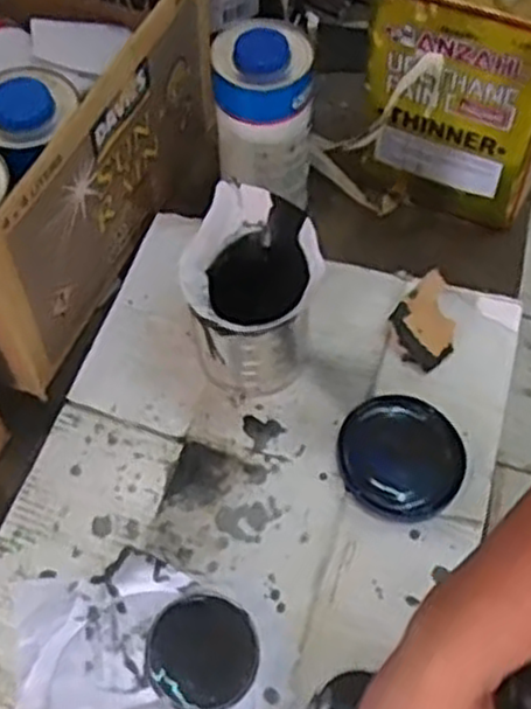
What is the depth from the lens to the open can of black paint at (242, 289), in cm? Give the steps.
Opposite edges: (248, 184), (248, 395)
Actual size across the view ~ 17.7 cm
Size in pixels = 395 - 184 = 211 px
Focal length ~ 860 px
Distance from the camera = focal length * actual size / size in pixels = 860 * 17.7 / 211 = 72.1 cm
